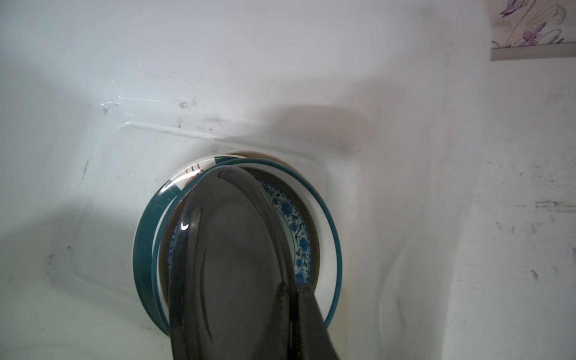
**Question:** Is it the spot at pixel (112, 262) or the stacked teal-rimmed plates seen at (144, 249) that's closer to the camera?
**Answer:** stacked teal-rimmed plates seen at (144, 249)

**Question:** Identify the one closer to the camera: the blue floral plate seen at (299, 236) or the spot at pixel (82, 128).
**Answer:** blue floral plate seen at (299, 236)

**Question:** what is distance of the spot at pixel (475, 322) to the camera
[centimeters] Leave out the unit.
**Answer:** 19.0

**Question:** Find the depth of the spot at pixel (457, 323). [centimeters] Leave out the unit.
**Answer:** 19.1

**Question:** Based on this photo, what's the distance between the blue floral plate seen at (299, 236) and the stacked teal-rimmed plates seen at (144, 249)? [centimeters] Leave out the unit.
**Answer:** 16.2

**Question:** Which sits closer to the camera, the spot at pixel (69, 313) or the spot at pixel (503, 253), in this frame?
**Answer:** spot at pixel (503, 253)

**Question:** Where along the depth axis is the spot at pixel (458, 249), counting from the camera? [centimeters] Leave out the unit.
**Answer:** 20.3

